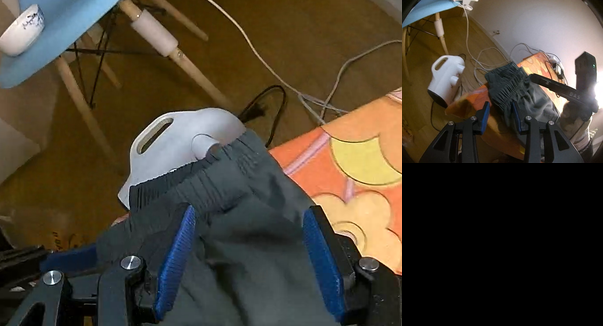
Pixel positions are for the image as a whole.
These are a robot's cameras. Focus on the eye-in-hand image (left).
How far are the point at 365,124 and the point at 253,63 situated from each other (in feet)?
1.860

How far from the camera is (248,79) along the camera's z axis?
2.128 feet

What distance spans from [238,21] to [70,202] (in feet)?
2.549

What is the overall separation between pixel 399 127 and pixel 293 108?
0.433 metres

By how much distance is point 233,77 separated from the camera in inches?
26.45

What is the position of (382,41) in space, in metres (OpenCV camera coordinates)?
(0.423, -0.288, 0.499)

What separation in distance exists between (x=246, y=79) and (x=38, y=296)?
2.153 ft

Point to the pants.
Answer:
[245,304]

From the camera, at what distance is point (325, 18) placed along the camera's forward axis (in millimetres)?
610

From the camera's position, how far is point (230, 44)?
28.94 inches

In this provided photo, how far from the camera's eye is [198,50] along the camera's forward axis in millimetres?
784

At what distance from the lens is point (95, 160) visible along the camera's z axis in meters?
0.837

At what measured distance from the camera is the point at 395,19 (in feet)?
1.613

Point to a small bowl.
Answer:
(21, 31)

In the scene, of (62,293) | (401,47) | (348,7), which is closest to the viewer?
(62,293)

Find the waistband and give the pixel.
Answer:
(201, 181)

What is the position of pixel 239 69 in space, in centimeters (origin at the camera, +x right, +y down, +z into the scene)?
(9.6, -23.9, 67.5)

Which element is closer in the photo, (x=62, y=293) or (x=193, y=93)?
(x=62, y=293)

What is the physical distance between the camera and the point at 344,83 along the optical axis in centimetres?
50.7

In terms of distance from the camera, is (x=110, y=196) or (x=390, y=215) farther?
(x=110, y=196)
